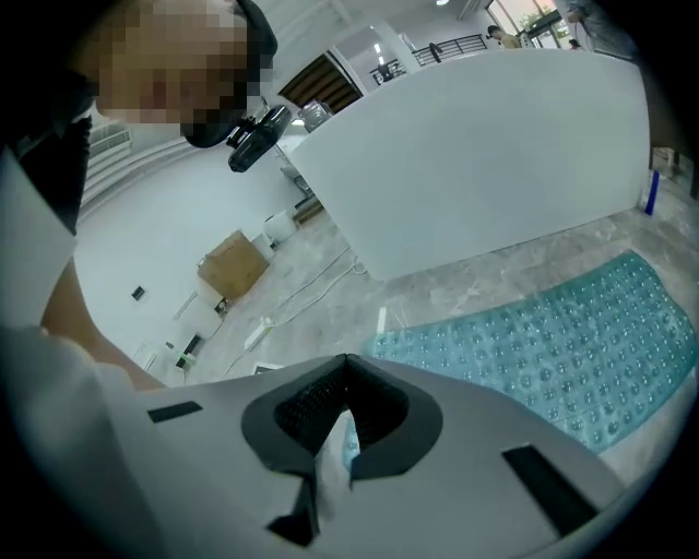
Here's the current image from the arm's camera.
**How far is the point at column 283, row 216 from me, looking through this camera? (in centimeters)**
286.0 centimeters

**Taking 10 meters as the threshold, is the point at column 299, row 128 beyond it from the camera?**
No

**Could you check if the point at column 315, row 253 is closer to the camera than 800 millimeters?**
No

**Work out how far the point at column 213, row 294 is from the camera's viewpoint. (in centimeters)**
205.0 centimeters

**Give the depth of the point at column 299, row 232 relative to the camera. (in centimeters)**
274.5 centimeters

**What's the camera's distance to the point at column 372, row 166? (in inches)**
15.4 inches

